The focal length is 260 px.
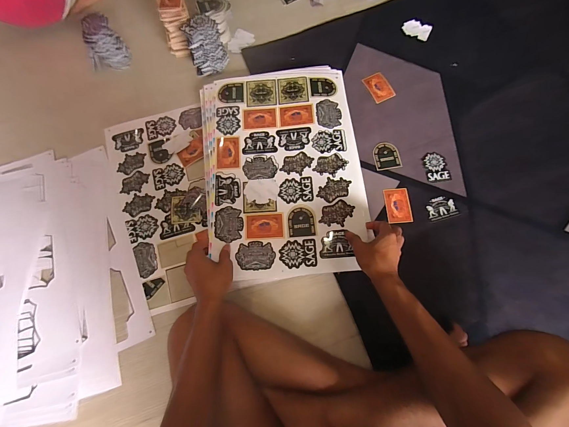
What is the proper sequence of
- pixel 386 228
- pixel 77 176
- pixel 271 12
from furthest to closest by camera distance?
pixel 271 12, pixel 77 176, pixel 386 228

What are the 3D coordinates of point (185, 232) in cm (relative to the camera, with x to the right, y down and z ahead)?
(-22.7, 4.3, 58.5)

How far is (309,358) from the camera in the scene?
45.7 centimetres

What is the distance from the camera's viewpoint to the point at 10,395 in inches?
19.53

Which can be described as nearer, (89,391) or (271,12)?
(89,391)

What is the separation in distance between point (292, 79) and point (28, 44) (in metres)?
0.74

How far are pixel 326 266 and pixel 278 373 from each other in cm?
20.6

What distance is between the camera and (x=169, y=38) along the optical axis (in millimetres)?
652

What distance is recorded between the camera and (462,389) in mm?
313

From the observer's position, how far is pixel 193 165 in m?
0.62

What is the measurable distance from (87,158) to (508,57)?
102.7cm

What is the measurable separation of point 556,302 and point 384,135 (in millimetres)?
478

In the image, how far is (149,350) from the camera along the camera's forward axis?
52.6cm

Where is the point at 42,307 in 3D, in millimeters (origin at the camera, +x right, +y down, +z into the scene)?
(-521, 203, 551)

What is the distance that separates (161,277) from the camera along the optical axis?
0.56m

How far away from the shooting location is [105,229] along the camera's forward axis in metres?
0.59

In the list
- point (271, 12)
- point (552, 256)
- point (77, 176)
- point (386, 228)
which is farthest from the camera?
point (271, 12)

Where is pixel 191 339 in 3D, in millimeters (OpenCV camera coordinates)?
(-138, 186, 378)

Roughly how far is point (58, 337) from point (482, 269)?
0.89 metres

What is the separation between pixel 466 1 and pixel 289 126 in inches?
23.56

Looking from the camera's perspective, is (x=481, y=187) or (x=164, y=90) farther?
(x=164, y=90)

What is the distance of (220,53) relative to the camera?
0.65 m

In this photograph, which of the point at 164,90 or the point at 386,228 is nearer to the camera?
the point at 386,228
